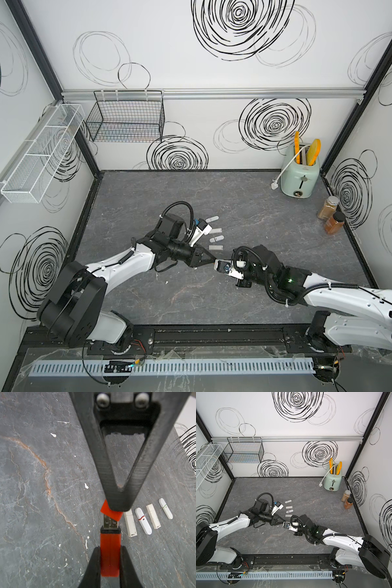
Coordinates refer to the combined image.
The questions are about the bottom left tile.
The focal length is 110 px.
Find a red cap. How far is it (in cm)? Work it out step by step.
Pixel: (111, 513)
Endpoints: (102, 505), (120, 518)
Size in pixels = sqrt((120 - 102)**2 + (518 - 505)**2) = 22 px
True size ~ 1.7 cm
Depth = focal length * true size / size in pixels = 110 * 1.7 / 22 = 8.5 cm
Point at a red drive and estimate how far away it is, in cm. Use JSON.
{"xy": [109, 561], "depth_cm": 7.4}
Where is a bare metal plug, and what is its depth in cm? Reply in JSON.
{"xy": [110, 523], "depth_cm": 8.9}
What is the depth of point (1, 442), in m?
0.173
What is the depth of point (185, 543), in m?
0.308
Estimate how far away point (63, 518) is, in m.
0.180
